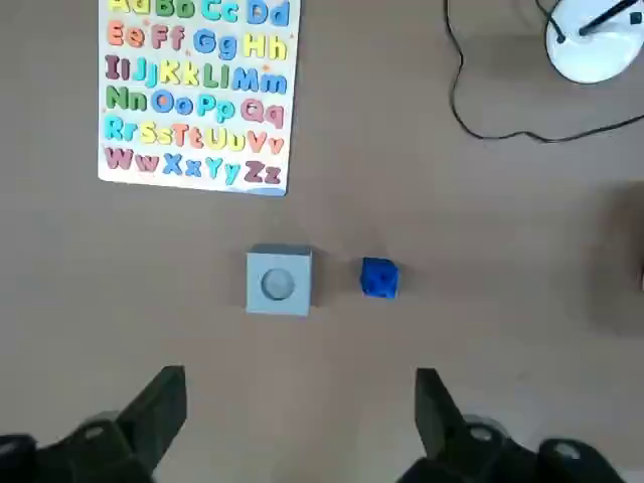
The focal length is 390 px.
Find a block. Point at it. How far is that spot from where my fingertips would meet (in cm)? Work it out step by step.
Where the fingertips would meet: at (303, 373), depth ≈ 15.6 cm
Block: at (279, 286), depth ≈ 57.9 cm
Ahead = object depth - fingertip depth = 57.9 - 15.6 = 42.3 cm
Right of the fingertips ≈ -5.8 cm
Down from the fingertips ≈ 0.7 cm
Straight-line distance = √(ahead² + right² + down²) = √(42.3² + (-5.8)² + 0.7²) = 42.7 cm
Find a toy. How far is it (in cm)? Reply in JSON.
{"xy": [378, 278], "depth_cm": 56.3}
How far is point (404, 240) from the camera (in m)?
0.63
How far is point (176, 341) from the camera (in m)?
0.67
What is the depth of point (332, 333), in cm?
66.1
